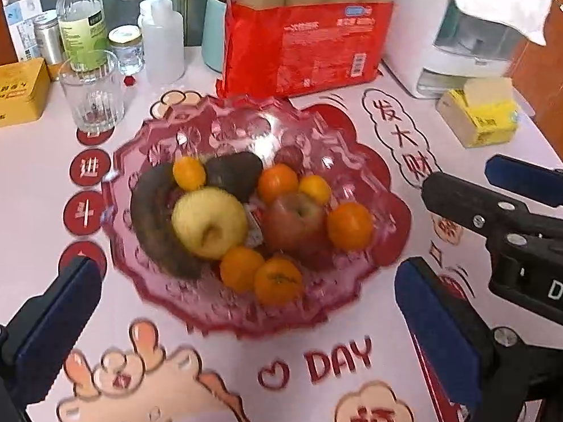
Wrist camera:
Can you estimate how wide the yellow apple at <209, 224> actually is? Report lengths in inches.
Around 2.6 in across.
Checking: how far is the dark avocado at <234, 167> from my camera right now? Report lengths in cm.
The depth is 36.1 cm.
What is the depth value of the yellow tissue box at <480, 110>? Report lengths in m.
Approximately 0.476 m.
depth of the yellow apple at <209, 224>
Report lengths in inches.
12.1 in.
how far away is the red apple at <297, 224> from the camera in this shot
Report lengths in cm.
Somewhere near 31.1 cm.
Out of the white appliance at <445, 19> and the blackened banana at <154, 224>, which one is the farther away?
The more distant is the white appliance.
